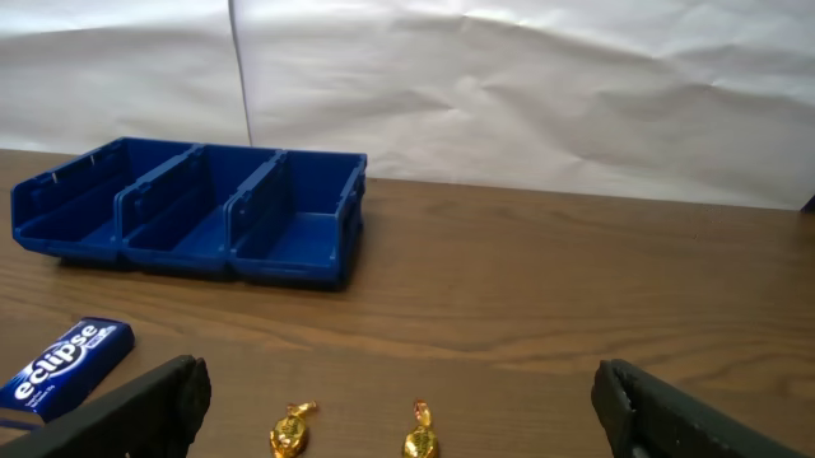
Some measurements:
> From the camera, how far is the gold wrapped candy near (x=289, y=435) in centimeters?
Around 24.7 cm.
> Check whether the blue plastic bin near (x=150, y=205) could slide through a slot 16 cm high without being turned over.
Yep
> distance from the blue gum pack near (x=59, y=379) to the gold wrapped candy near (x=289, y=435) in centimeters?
My estimate is 15.2 cm.
